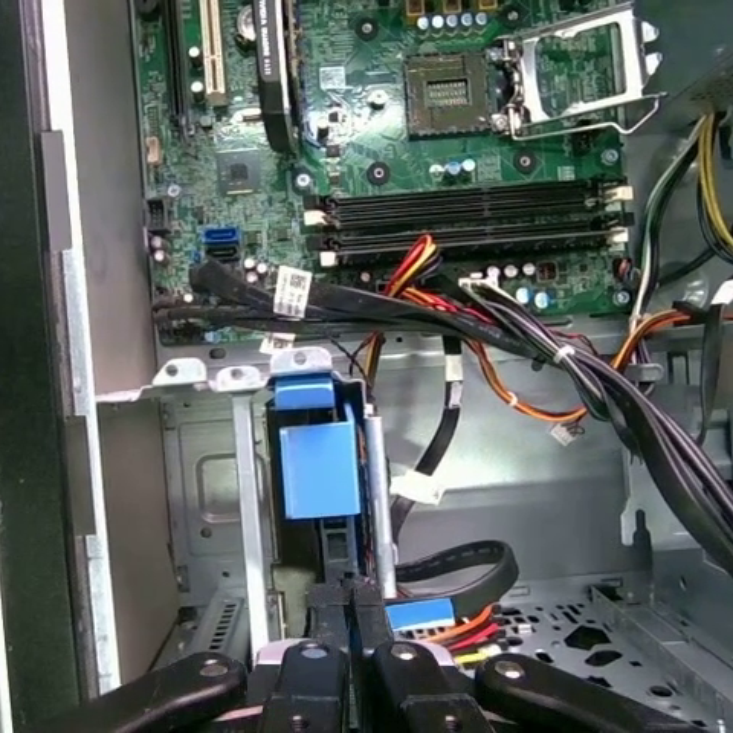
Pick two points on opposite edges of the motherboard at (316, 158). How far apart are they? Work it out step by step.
Real size ≈ 24.1 cm
Opposite edges: (144, 158), (620, 158)
Apparent size = 620 - 144 = 476 px
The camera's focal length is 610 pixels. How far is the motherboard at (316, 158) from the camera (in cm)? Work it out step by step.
Depth = focal length · real size / apparent size = 610 · 24.1 / 476 = 30.9 cm
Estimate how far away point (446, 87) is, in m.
0.306
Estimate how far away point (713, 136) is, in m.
0.290
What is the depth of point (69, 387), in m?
0.161
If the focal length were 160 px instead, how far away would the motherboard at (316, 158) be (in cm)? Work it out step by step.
Depth = focal length · real size / apparent size = 160 · 24.1 / 476 = 8.1 cm
